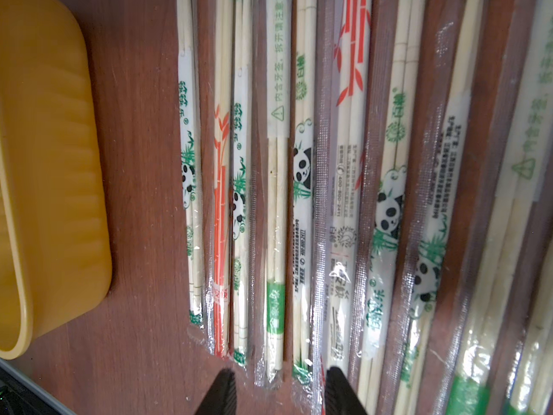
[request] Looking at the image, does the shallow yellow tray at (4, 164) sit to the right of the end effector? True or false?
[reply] False
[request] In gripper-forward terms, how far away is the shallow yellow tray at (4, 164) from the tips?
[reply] Roughly 86 millimeters
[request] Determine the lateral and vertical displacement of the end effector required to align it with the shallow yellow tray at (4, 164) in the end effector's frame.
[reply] 151 millimeters to the left, then 47 millimeters up
